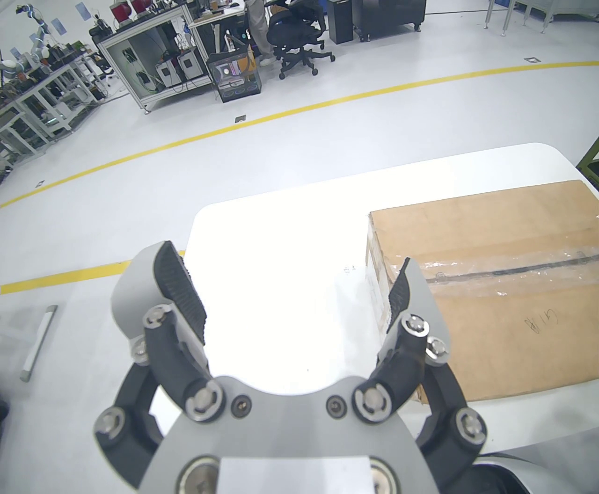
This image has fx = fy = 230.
Input: how much further back is point (314, 36) compared to point (115, 256)
Measure in m.
Output: Measured from the camera, point (314, 36) sits behind point (115, 256) by 0.77 metres.
Input: What's the distance to point (257, 478) from the camera position? Measure in m.
Output: Point (257, 478) lies at roughly 0.05 metres from the camera.
Input: Pick the nearer of point (165, 336) and point (48, 167).
Output: From the camera's viewpoint, the closer of point (165, 336) and point (48, 167) is point (165, 336).
